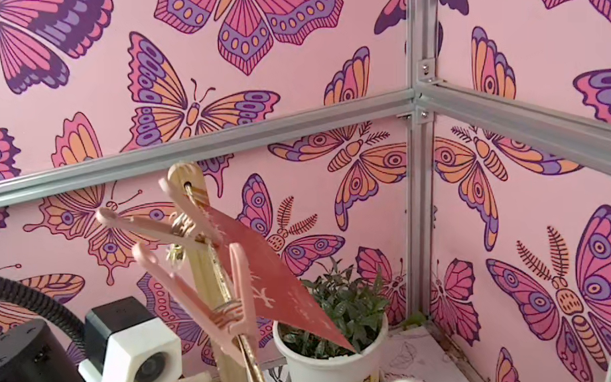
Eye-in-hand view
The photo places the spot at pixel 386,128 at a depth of seventy-eight centimetres.
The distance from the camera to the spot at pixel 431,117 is seventy-six centimetres.
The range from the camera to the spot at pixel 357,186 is seventy-nine centimetres.
